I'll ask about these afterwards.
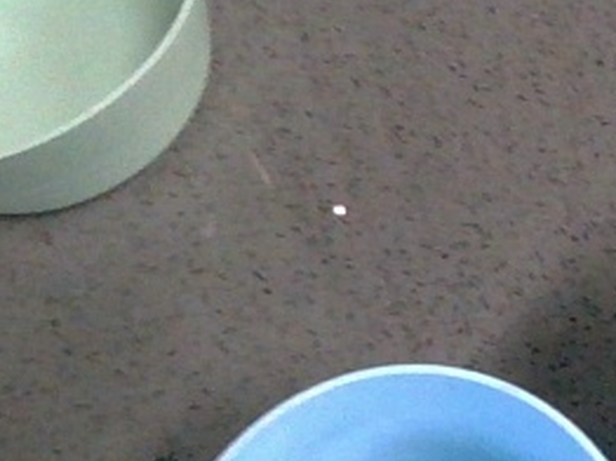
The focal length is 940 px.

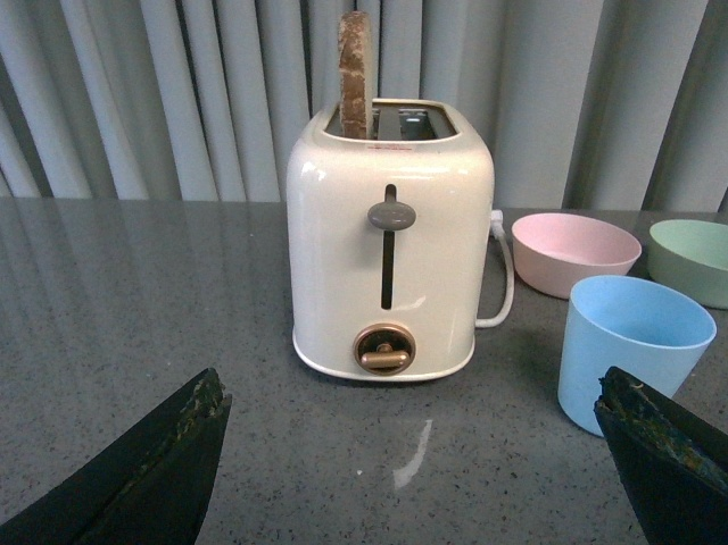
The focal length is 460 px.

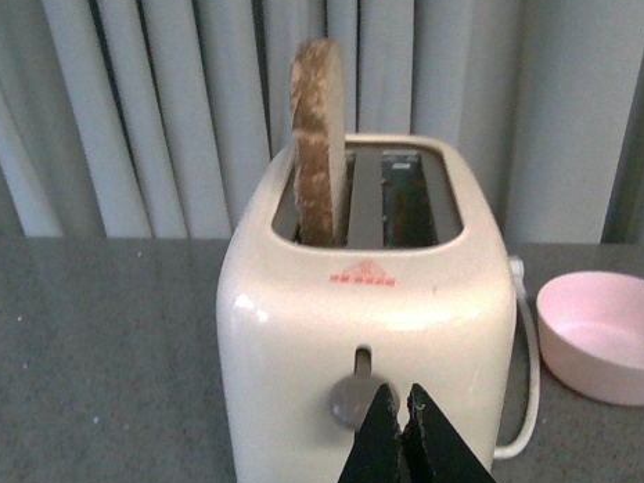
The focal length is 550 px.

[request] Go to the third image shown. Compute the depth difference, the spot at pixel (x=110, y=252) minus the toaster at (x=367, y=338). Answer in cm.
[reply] about 39.0 cm
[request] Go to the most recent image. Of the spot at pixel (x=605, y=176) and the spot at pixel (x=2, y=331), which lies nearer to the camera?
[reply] the spot at pixel (x=2, y=331)
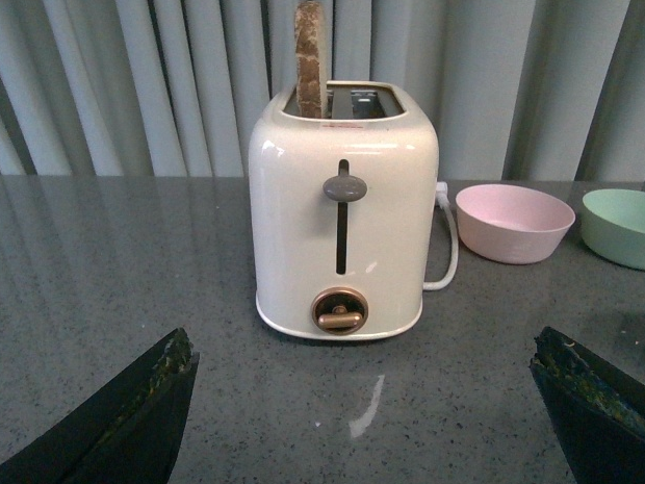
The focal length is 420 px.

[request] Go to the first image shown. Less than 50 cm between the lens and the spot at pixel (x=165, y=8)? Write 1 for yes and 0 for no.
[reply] 1
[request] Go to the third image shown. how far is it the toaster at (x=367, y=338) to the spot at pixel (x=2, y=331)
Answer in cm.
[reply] about 39.0 cm
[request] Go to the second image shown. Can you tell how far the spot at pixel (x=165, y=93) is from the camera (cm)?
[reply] about 56.0 cm
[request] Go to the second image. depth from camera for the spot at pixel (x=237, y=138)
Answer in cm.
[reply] about 59.7 cm
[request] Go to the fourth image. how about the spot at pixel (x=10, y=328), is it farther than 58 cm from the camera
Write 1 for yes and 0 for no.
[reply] 0
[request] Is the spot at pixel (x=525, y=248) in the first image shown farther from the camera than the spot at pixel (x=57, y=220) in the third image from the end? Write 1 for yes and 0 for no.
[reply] 0
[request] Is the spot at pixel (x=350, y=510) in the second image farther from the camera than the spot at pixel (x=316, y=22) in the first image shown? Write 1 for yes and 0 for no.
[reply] 0
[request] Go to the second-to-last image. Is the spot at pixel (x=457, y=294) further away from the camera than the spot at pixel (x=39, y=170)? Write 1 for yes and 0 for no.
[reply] 0
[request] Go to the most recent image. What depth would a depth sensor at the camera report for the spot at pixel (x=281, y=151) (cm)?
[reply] about 24.3 cm
